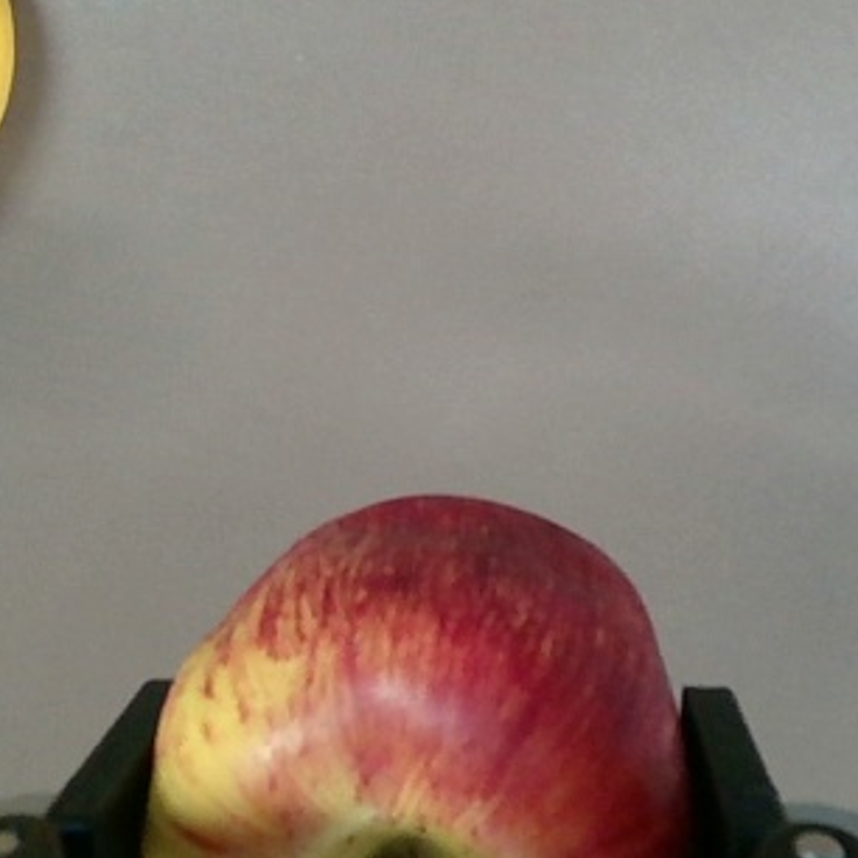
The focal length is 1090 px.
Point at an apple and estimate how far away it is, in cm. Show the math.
Location: (419, 803)
Opposite edges: (155, 755), (682, 755)
Apparent size = 682 - 155 = 527 px
Physical size: about 6.3 cm
Distance = focal length * physical size / apparent size = 1090 * 6.3 / 527 = 13.0 cm
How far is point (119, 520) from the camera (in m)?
0.414
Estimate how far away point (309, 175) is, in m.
0.390
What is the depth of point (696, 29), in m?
0.391
